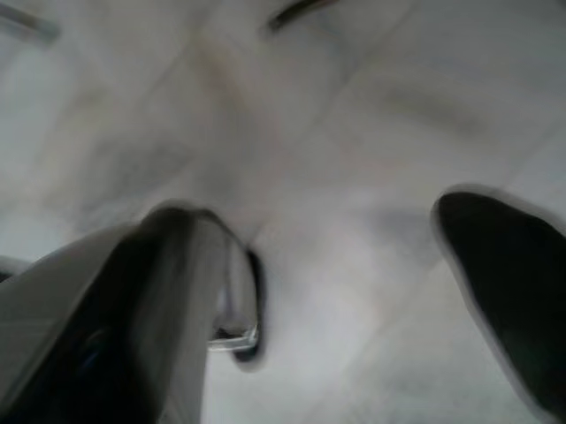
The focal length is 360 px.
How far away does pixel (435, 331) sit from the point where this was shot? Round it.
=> Close to 22in.
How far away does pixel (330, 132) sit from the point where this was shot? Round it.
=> Close to 24in.
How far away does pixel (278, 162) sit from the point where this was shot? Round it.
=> Close to 24in.
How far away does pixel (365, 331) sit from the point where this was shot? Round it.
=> Close to 23in.
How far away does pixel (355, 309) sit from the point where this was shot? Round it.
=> Close to 23in.
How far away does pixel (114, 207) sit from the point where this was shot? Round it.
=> Close to 25in.
